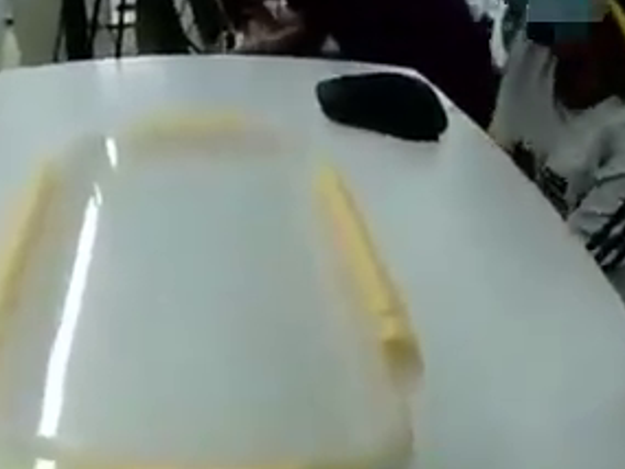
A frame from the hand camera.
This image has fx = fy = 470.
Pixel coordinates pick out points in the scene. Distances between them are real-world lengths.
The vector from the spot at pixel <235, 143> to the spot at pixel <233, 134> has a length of 0.012 metres.
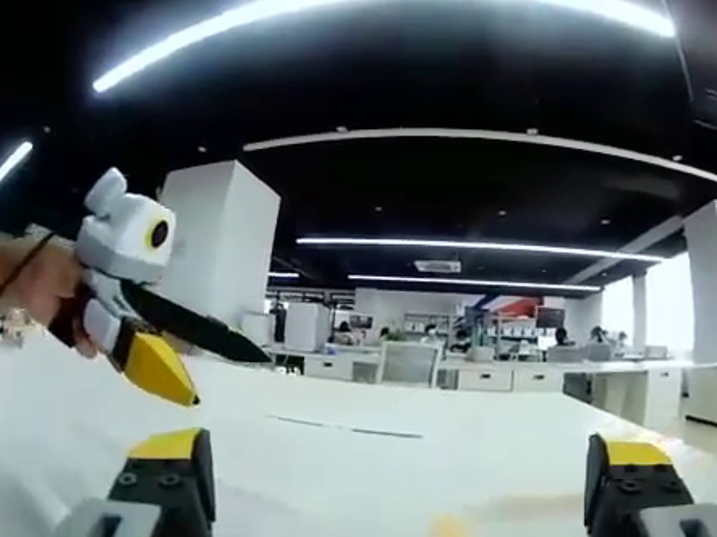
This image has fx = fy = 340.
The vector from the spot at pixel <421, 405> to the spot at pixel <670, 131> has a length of 3.155 metres.
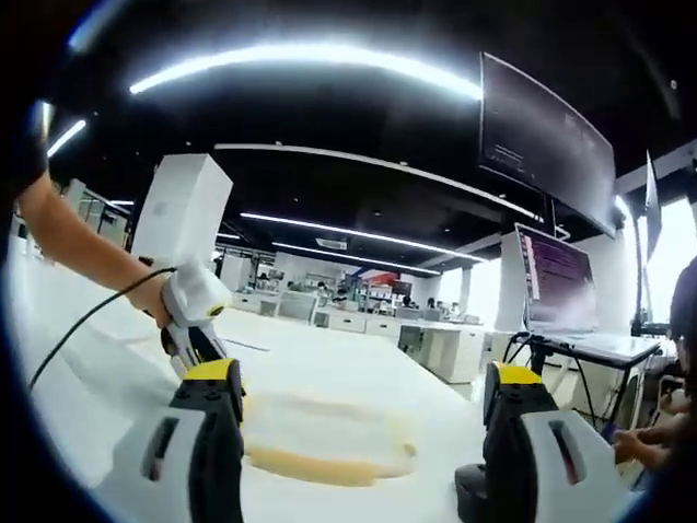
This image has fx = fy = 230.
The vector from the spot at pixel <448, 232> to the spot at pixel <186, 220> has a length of 4.728 metres.
